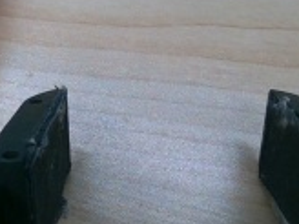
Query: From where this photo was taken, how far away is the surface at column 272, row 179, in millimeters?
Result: 100
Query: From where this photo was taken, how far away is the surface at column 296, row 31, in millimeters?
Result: 136
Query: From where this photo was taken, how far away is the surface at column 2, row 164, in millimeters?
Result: 65
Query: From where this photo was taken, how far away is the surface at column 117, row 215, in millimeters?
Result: 104
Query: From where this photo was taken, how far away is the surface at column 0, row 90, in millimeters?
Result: 120
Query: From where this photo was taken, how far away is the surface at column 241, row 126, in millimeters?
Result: 118
